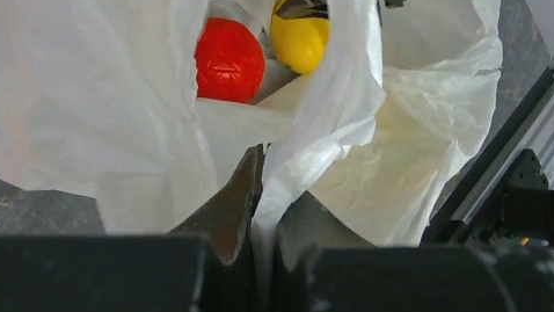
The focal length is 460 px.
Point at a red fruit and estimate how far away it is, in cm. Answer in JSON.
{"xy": [231, 59], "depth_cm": 35.4}
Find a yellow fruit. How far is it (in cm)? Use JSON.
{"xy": [298, 38], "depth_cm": 40.0}
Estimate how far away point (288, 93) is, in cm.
40.3
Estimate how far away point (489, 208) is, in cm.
58.0
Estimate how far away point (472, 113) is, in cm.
32.0
